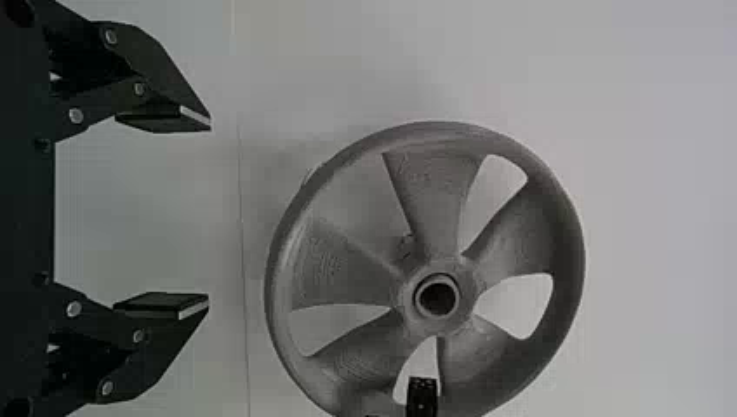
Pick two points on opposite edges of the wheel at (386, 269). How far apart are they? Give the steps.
Real span ≈ 26.3 cm
Edges: (266, 271), (582, 266)
Apparent span = √((582 − 266)² + (271 − 266)²) = 316 px
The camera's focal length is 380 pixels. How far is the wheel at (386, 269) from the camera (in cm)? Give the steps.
Distance = focal length × real span ÷ apparent span = 380 × 26.3 ÷ 316 = 31.6 cm
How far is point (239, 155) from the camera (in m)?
0.400
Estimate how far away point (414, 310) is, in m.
0.317
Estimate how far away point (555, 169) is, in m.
0.413
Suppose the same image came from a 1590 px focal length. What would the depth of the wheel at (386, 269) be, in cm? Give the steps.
Distance = focal length × real span ÷ apparent span = 1590 × 26.3 ÷ 316 = 132.3 cm
